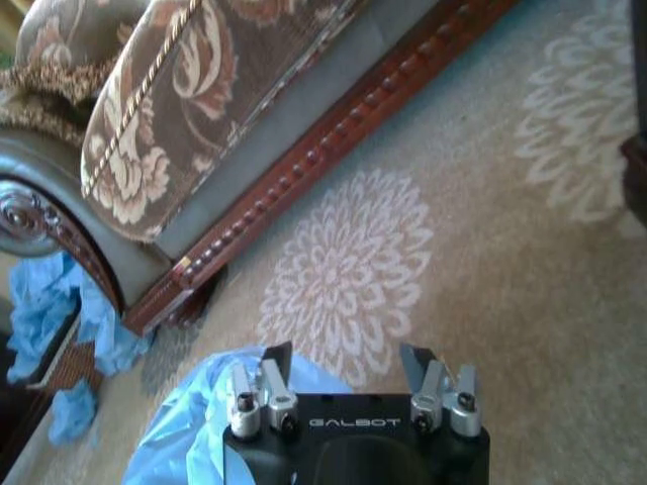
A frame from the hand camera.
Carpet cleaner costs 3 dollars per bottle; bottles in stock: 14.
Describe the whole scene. The view is tilted, with an ornate sofa with floral upholstery and carved wooden trim standing on a beige carpet with pale flower designs. Crumpled blue plastic lies at the left and beside a black gripper with silver-coloured finger joints at the bottom. Part of a dark object shows at the right edge.
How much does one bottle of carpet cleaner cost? One bottle costs 3 dollars.
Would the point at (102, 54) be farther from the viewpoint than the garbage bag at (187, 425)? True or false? True.
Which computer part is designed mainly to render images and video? The graphics card (GPU)
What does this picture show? A black robot gripper is held over a beige patterned carpet beside an ornate sofa, with crumpled blue plastic nearby.
